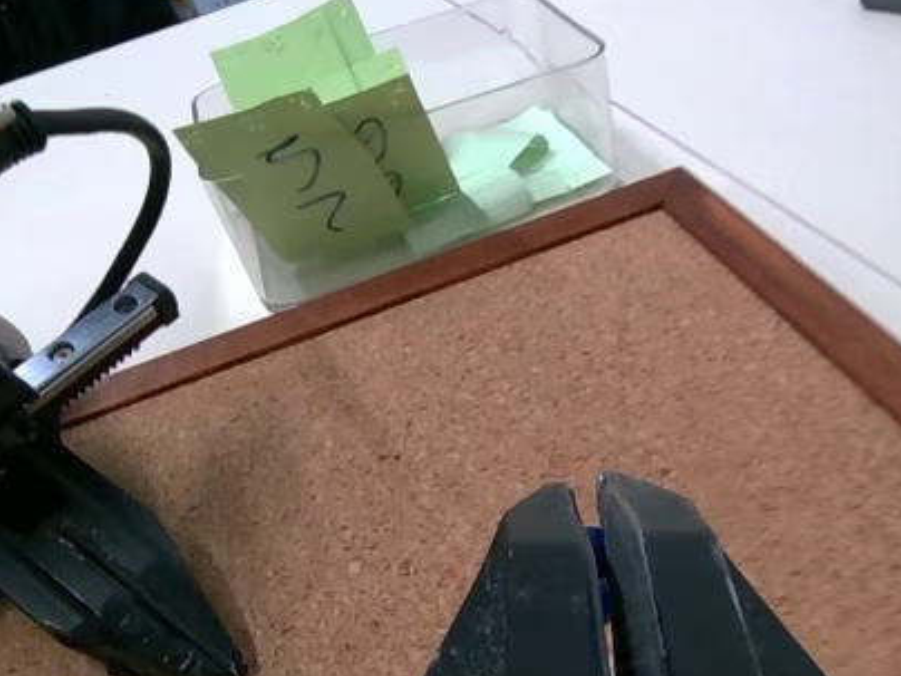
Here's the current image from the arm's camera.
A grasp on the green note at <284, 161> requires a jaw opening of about 7 cm.
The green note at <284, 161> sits 29 cm from the camera.
